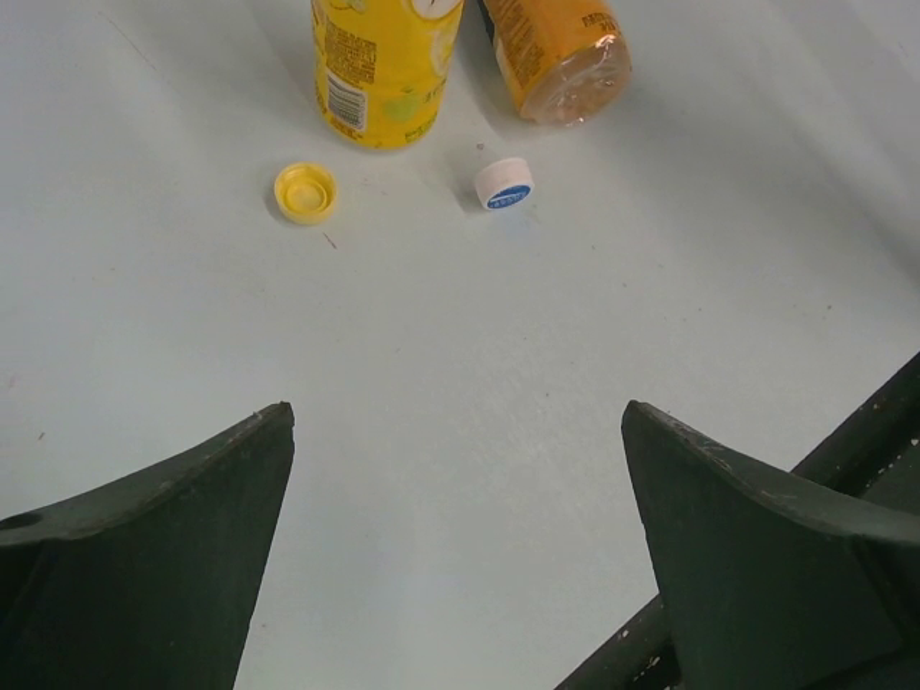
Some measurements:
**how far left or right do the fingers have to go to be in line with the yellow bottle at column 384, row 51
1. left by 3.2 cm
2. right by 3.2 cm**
1

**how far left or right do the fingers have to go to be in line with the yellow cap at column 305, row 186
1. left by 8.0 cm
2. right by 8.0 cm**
1

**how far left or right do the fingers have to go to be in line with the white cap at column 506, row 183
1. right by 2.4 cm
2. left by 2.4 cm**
1

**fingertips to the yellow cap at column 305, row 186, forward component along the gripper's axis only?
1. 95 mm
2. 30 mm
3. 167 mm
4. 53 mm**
3

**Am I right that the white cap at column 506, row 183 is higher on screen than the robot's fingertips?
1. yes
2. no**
1

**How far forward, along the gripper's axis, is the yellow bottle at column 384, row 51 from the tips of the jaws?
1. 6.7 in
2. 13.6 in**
1

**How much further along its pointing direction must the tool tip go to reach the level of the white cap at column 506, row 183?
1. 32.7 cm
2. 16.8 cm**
2

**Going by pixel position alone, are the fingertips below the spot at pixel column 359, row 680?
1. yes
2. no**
2

